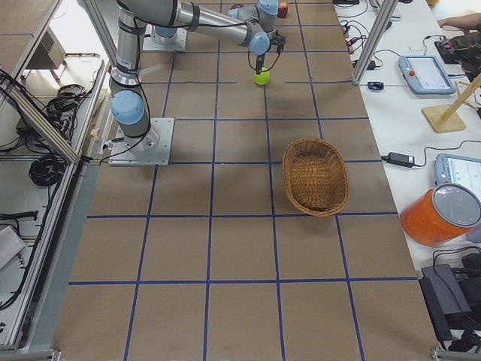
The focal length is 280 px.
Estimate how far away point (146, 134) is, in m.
1.13
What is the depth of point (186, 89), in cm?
139.5
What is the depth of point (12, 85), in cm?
143.7
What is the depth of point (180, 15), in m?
0.81
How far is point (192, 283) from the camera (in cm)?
94.3
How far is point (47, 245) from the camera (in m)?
1.71
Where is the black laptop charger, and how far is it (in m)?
(406, 160), 1.254 m
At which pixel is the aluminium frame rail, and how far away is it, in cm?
(10, 95), 142.6 cm
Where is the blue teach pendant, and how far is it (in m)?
(423, 75), 1.515 m
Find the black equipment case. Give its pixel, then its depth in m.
(452, 295), 0.902 m
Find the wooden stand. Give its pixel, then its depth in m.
(448, 117), 1.363 m
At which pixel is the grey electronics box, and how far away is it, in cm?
(50, 54), 220.8 cm
